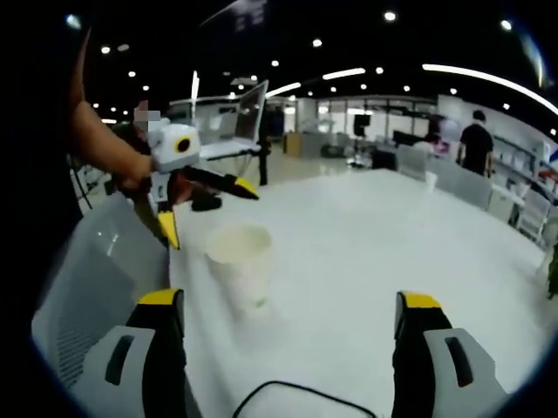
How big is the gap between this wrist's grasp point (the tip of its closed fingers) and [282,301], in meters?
0.142

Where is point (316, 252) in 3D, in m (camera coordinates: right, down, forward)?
(0.055, 0.079, 0.350)

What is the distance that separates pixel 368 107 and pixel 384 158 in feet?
7.308

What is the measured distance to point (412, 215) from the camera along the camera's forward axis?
0.499 m

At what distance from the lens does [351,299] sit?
9.73 inches

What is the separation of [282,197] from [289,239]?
23.5 centimetres

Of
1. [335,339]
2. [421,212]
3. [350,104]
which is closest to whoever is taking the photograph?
[335,339]

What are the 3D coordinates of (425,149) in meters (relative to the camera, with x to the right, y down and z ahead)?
(1.752, -0.796, 1.763)

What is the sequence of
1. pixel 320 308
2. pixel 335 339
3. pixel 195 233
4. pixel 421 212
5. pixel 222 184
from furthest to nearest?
pixel 421 212 → pixel 195 233 → pixel 222 184 → pixel 320 308 → pixel 335 339

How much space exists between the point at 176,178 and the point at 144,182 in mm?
60

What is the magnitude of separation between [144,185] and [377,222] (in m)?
0.535

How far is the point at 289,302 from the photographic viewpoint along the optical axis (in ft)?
0.805

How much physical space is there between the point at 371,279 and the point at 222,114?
6516mm

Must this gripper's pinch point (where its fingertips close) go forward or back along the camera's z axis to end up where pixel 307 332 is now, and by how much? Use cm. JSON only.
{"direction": "forward", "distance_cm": 7.3}

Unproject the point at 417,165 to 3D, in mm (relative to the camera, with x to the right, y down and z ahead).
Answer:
(1569, -561, 1793)

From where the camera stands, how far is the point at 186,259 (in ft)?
1.037

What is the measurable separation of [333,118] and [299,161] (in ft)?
6.740

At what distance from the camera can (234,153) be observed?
0.584 meters

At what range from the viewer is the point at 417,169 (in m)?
1.809

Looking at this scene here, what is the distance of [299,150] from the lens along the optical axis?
522.9 cm

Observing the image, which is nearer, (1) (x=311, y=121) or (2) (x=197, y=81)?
(2) (x=197, y=81)

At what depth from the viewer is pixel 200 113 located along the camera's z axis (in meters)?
5.054

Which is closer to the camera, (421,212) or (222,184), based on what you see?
(222,184)

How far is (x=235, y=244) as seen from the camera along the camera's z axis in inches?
8.54

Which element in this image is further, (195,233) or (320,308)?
(195,233)

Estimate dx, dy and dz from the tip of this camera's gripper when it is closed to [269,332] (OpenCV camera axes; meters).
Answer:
(-0.034, 0.098, 0.072)

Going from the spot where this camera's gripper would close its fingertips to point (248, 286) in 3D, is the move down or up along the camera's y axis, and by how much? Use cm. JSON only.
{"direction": "down", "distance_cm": 2.7}
